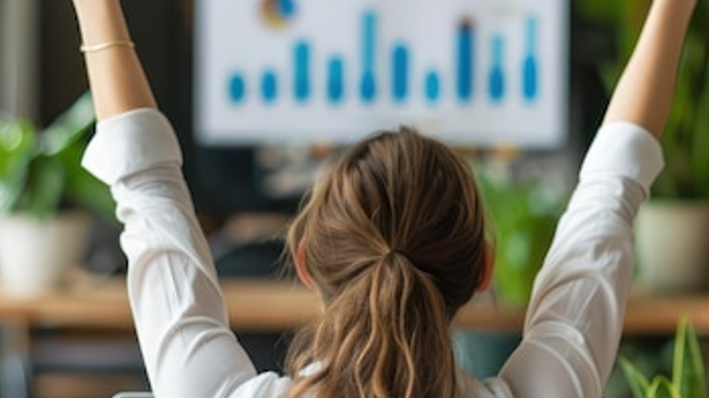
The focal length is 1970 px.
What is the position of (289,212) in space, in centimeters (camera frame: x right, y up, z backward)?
(-14, -3, -423)

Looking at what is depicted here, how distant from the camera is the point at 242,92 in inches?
164

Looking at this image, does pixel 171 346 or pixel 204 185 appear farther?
pixel 204 185

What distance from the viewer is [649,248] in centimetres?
401

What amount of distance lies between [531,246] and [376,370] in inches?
90.0

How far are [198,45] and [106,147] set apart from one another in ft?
8.39

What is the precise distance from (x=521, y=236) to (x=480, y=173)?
0.33 m

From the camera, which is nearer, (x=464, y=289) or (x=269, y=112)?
(x=464, y=289)

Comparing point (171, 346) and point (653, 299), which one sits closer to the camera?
point (171, 346)

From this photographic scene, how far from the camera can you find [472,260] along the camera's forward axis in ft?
5.14

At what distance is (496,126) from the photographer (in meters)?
4.19

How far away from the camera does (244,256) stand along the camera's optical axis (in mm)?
4140

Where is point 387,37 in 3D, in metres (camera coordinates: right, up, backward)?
(0.07, 0.34, -4.15)

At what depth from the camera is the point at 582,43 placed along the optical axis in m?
5.85

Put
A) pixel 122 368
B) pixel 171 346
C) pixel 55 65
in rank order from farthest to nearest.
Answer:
pixel 55 65 > pixel 122 368 > pixel 171 346

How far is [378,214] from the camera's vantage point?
153cm

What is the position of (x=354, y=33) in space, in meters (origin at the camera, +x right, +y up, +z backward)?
(0.00, 0.35, -4.14)

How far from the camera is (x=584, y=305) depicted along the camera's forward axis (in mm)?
1582

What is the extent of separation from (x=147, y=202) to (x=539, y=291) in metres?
0.33

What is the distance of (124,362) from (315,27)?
49.9 inches

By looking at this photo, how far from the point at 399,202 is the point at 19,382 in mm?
4279

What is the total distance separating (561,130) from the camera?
13.8 feet

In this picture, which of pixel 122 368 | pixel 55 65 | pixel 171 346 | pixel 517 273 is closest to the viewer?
pixel 171 346
